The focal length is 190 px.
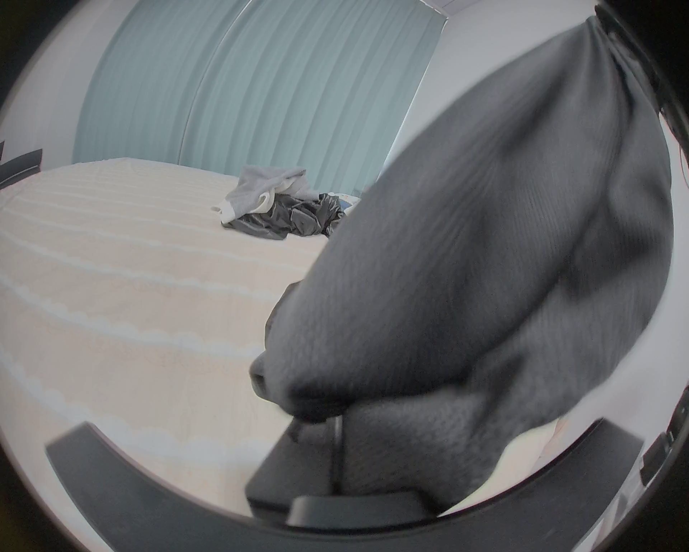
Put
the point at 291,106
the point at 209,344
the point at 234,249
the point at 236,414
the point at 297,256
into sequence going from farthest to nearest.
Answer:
the point at 291,106 → the point at 297,256 → the point at 234,249 → the point at 209,344 → the point at 236,414

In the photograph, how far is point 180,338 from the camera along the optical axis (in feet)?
0.37

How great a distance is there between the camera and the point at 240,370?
118 millimetres

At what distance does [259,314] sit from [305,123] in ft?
5.38

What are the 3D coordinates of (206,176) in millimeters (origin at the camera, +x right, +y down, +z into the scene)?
(-679, -490, 725)

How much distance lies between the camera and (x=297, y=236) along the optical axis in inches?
16.50

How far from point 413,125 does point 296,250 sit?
5.080ft

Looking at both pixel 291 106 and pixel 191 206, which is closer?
pixel 191 206

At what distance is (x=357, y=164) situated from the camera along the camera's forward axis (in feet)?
4.98

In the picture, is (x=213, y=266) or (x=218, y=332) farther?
(x=213, y=266)

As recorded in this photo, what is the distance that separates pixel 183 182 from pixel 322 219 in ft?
1.86

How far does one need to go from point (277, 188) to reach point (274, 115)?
1.35m

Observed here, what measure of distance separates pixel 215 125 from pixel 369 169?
137.2cm

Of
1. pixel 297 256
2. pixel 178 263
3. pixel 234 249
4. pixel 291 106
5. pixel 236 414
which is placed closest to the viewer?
pixel 236 414

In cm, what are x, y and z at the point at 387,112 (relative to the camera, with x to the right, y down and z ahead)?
(39.0, -143.3, 129.0)

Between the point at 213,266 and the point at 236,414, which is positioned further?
the point at 213,266

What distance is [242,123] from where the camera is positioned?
3.554 feet

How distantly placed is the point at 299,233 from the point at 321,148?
4.376 ft

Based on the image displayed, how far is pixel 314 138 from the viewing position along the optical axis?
130.0cm

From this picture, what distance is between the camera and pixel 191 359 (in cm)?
10.5

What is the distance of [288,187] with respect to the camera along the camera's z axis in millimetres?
389

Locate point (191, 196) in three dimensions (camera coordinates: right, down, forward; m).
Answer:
(-0.414, -0.217, 0.395)

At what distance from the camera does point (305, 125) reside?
1.22m
